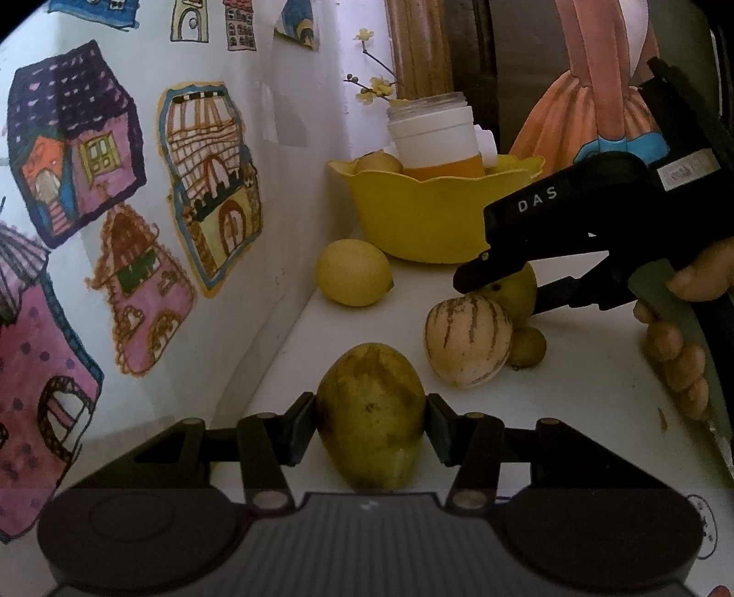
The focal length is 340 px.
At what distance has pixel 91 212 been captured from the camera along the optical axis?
0.08 metres

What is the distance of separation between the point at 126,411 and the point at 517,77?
2.327 ft

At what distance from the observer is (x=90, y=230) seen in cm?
7.9

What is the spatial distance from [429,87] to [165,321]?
403mm

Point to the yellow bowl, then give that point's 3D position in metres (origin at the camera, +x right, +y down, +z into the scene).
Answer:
(427, 216), at (0.047, -0.084, 0.269)

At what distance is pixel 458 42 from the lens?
1.500 feet

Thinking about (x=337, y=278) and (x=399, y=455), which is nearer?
(x=399, y=455)

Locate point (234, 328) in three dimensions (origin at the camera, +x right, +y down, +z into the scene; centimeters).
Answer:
(-7.2, 0.5, 17.1)

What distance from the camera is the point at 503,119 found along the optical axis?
527mm

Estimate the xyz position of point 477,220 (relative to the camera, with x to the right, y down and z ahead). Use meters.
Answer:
(0.090, -0.082, 0.267)

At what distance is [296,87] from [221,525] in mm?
301

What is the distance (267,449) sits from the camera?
0.270 feet

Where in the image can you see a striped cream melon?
(468, 342)

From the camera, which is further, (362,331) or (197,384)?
(362,331)

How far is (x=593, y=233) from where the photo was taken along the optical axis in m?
0.13

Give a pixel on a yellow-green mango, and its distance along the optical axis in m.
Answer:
(370,413), 0.122 m

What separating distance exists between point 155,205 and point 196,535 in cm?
11.7

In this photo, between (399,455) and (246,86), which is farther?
(246,86)

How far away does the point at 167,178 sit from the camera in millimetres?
114

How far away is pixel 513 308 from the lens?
20.3cm

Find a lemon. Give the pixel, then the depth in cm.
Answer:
(353,273), 25.2 cm

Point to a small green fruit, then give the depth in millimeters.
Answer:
(528, 347), 191 millimeters
